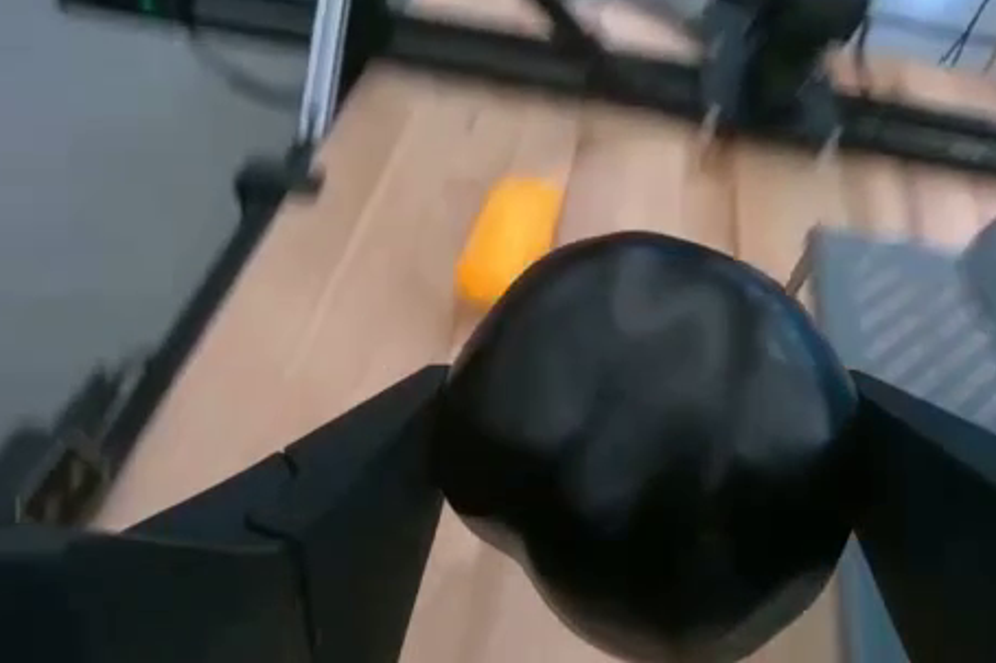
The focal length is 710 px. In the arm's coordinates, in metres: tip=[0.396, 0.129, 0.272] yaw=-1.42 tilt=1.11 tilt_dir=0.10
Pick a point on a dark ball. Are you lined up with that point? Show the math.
Dark ball: pixel (649, 399)
Going straight down, the gripper lands at: (655, 394)
Offset right in the image ≈ -0.007 m
Offset up in the image ≈ -0.016 m
Image right, in the arm's axes = (cos(yaw), sin(yaw)) = (cos(-1.42), sin(-1.42)) = (0.150, -0.989)
Image up, in the arm's axes = (-sin(yaw), cos(yaw)) = (0.989, 0.150)
Move = offset right × image right + offset up × image up = -0.007 × (0.150, -0.989) + (-0.016) × (0.989, 0.150) = (-0.017, 0.005) m
Goal = tip + move = (0.396, 0.129) + (-0.017, 0.005) = (0.379, 0.134) m
Distance to move = √((-0.017)² + 0.005²) = 0.018 m
Lined up (within 0.02 m)? 0.018 < 0.02, so yes
